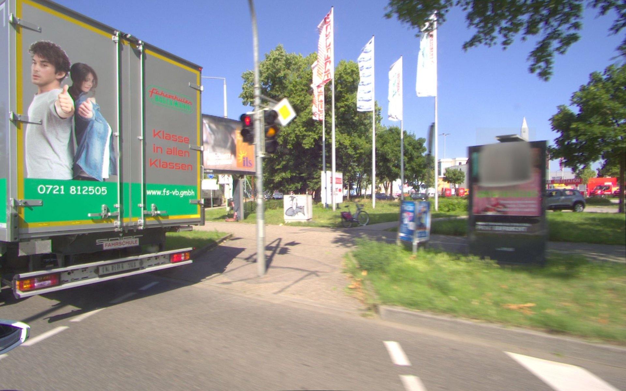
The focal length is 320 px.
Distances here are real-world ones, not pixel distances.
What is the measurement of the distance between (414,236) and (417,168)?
32472mm

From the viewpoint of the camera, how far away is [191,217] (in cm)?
501

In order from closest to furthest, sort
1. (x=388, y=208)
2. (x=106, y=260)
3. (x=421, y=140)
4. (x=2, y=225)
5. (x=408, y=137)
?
(x=2, y=225), (x=106, y=260), (x=388, y=208), (x=421, y=140), (x=408, y=137)

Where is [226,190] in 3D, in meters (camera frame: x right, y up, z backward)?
(-8.45, 1.03, -31.18)

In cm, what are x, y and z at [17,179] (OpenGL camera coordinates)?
(-304, 21, -329)

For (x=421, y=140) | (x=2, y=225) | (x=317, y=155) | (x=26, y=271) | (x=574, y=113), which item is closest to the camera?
(x=2, y=225)

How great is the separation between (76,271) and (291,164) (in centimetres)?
4145

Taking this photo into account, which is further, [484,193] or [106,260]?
[484,193]

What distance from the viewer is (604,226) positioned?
39.5 ft

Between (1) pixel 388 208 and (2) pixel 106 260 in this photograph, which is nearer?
(2) pixel 106 260

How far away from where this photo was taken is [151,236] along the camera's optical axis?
4703 mm

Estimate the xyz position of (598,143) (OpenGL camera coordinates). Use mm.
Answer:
(13791, 2707, -15488)

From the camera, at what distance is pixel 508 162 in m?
6.42

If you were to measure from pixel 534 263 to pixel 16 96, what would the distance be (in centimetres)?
821

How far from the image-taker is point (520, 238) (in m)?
6.36

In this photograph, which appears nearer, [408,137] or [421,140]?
[421,140]

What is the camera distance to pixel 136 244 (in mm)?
4497

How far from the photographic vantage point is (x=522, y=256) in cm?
634

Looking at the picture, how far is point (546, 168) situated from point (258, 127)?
5.54 metres

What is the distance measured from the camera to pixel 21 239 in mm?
3249

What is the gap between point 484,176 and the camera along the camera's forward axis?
6.66 meters

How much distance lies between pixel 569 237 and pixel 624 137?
9308mm

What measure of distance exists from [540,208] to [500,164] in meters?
1.08
